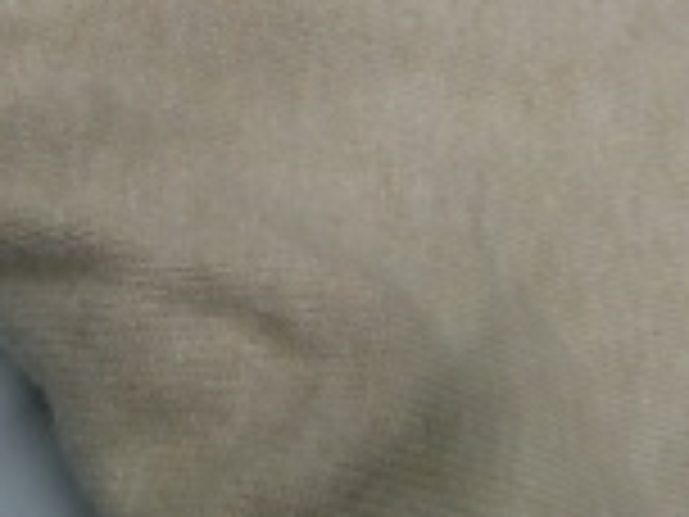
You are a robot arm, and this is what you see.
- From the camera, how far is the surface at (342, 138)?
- 6 inches.
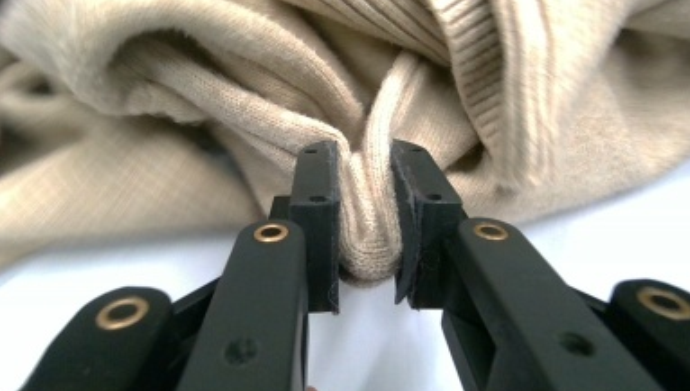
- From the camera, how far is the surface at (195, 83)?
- 5 inches.
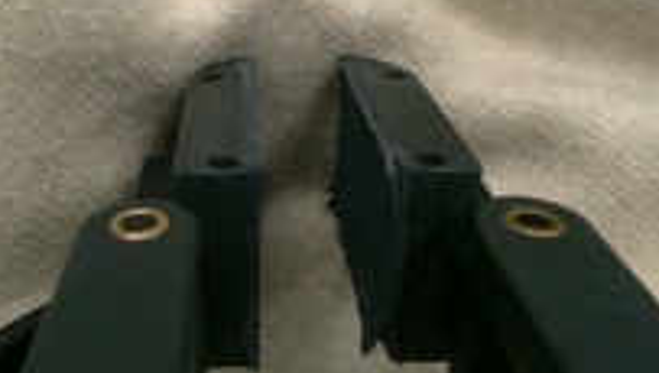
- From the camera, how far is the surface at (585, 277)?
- 3 inches.
